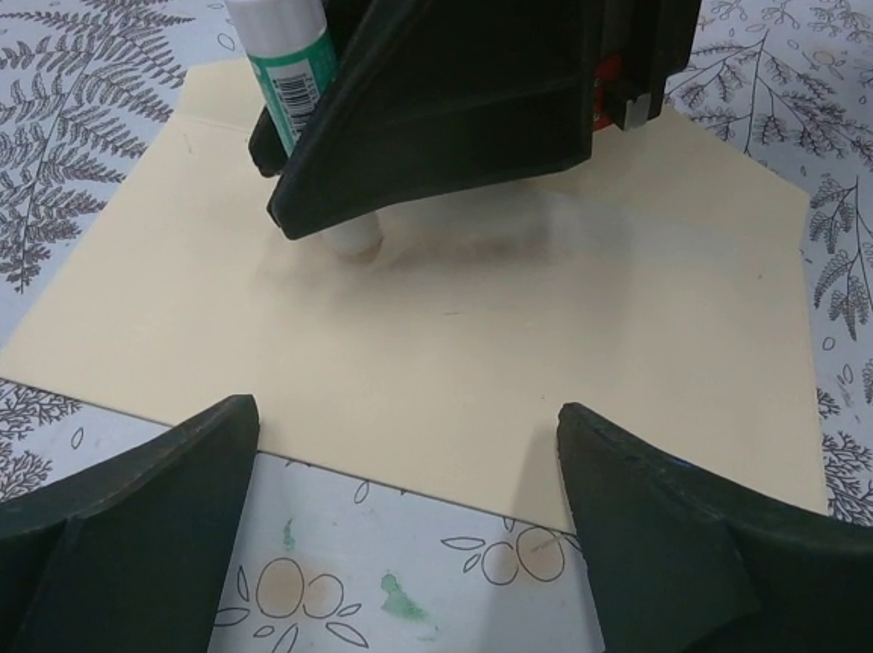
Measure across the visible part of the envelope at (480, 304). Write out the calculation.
Actual size ~ 22.3 cm
Endpoints: (71, 257), (808, 342)
Size in the image = sqrt((808 - 71)**2 + (342 - 257)**2) = 742 px
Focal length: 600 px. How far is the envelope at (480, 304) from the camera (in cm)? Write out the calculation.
Depth = focal length * actual size / size in the image = 600 * 22.3 / 742 = 18.0 cm
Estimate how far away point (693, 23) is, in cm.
12.9
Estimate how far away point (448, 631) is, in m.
0.131
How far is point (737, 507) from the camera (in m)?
0.081
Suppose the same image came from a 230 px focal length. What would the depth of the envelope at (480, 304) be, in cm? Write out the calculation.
Depth = focal length * actual size / size in the image = 230 * 22.3 / 742 = 6.9 cm
